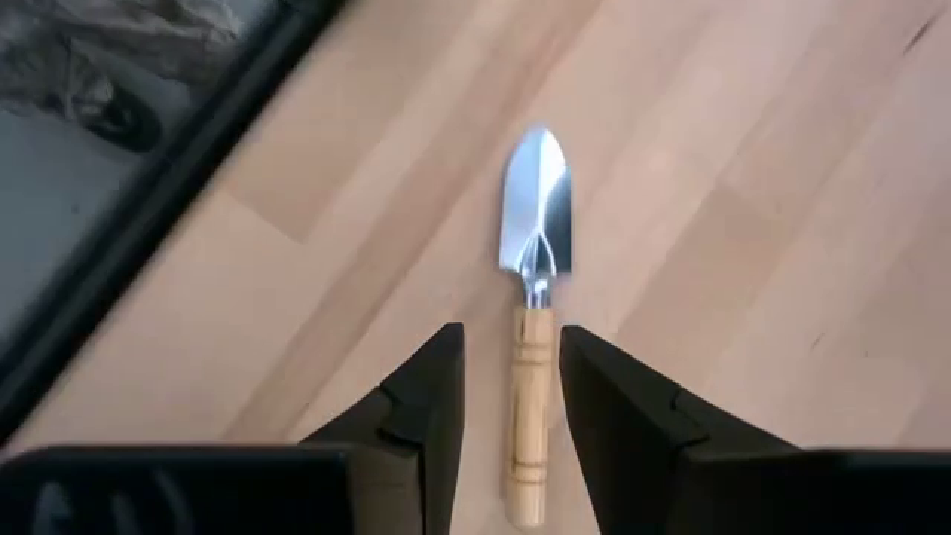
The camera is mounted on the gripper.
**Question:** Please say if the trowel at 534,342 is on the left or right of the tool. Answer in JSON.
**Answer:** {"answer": "right"}

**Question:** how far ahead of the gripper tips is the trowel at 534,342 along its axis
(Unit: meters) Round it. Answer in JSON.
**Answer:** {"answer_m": 0.10}

